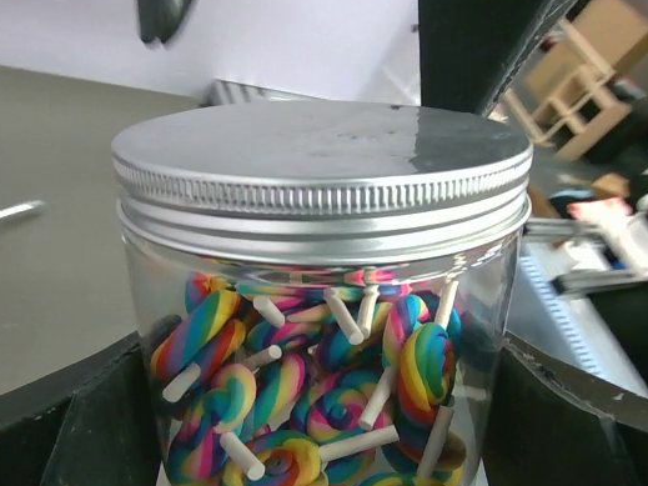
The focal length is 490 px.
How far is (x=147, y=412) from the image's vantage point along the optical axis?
0.114m

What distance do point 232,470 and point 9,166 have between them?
0.520 m

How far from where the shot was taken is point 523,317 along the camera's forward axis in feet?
2.477

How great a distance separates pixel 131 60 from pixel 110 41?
0.121ft

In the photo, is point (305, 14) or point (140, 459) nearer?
point (140, 459)

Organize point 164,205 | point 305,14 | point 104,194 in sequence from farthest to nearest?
point 305,14
point 104,194
point 164,205

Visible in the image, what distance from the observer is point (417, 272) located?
2.90 inches

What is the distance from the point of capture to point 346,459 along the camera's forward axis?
3.39 inches

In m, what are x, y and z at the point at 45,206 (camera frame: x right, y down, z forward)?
(-0.280, -0.036, 0.485)

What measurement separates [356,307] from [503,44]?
0.105 metres

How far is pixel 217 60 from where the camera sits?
72.1 centimetres

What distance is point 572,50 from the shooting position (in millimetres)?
3627

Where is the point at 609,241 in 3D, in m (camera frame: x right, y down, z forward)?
(0.592, -0.002, 1.012)

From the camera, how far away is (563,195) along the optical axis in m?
2.909

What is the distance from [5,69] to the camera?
0.572 metres

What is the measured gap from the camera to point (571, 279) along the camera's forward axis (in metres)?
0.849

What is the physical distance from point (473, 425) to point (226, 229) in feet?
0.224

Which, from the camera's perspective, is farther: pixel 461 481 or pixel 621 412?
pixel 461 481

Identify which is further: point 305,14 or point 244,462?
point 305,14

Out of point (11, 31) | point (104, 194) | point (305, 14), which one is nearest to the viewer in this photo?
point (104, 194)

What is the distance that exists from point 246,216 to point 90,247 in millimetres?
470

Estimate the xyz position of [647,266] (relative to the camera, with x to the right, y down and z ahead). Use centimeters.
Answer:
(63.7, 4.7, 96.0)

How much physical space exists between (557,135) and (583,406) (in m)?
4.130
